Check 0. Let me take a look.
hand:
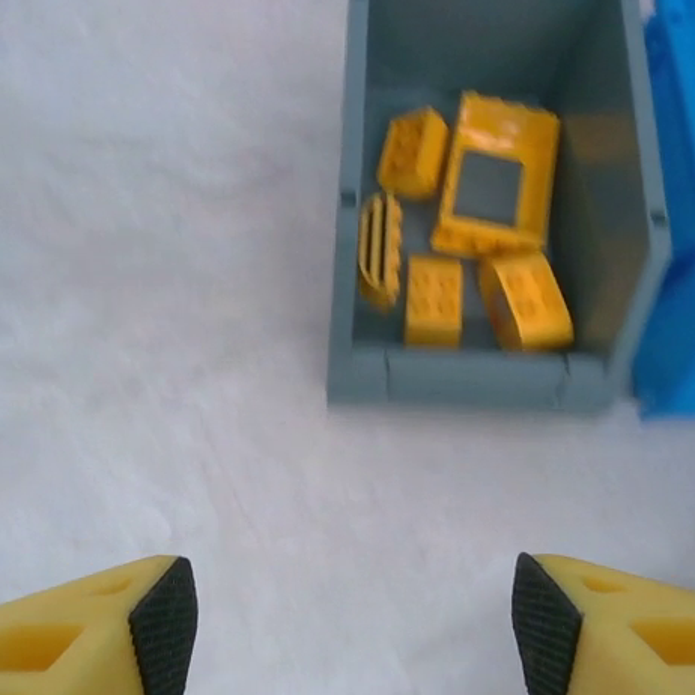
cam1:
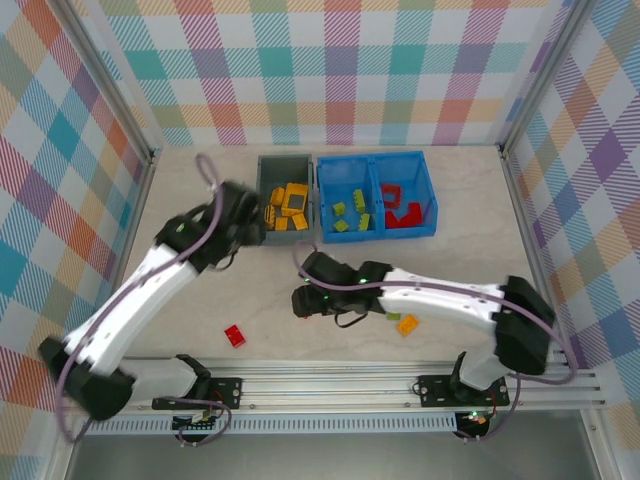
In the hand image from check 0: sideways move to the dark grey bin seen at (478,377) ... 6.6 cm to the right
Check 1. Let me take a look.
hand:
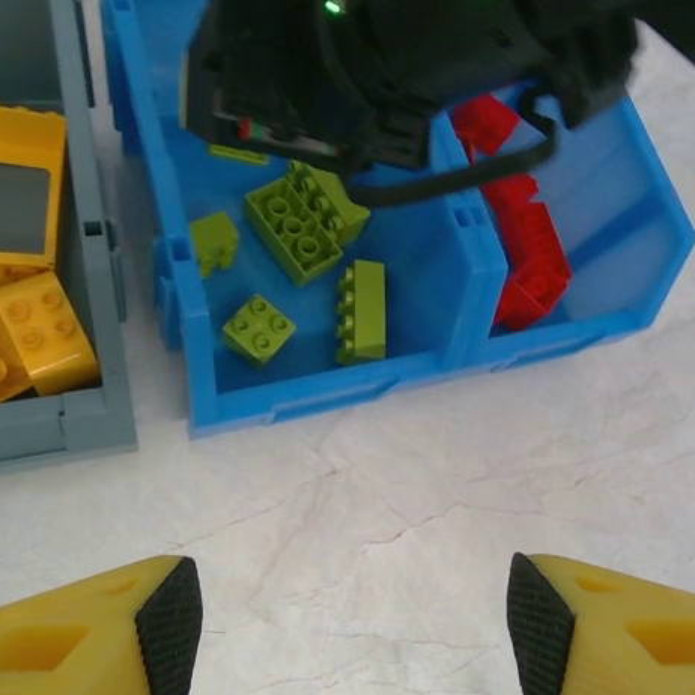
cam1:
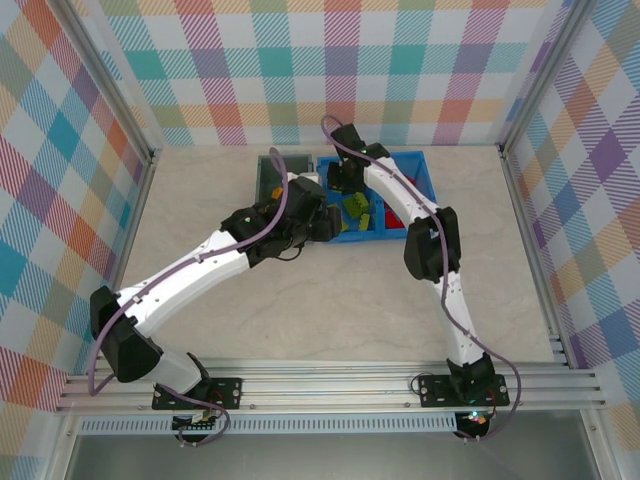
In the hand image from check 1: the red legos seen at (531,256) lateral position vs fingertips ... 12.8 cm to the right
